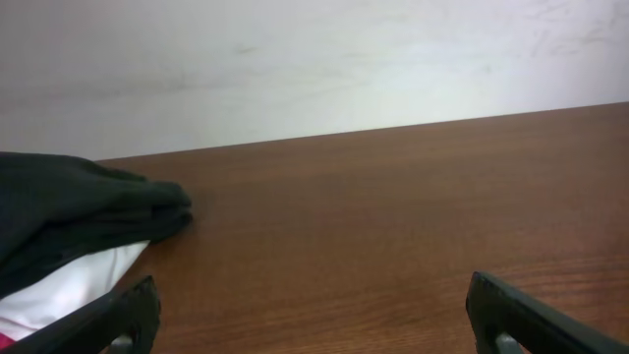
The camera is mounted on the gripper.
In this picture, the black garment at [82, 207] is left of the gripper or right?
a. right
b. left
b
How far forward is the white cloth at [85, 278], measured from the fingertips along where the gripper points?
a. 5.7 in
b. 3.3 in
a
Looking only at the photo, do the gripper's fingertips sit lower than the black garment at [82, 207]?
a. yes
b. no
a
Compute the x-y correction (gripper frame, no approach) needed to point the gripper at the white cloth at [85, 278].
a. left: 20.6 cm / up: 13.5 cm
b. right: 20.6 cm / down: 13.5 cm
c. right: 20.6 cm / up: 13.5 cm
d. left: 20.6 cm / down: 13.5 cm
d
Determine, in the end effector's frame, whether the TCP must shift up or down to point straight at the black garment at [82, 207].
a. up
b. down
b
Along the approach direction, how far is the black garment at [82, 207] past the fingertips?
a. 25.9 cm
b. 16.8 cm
b
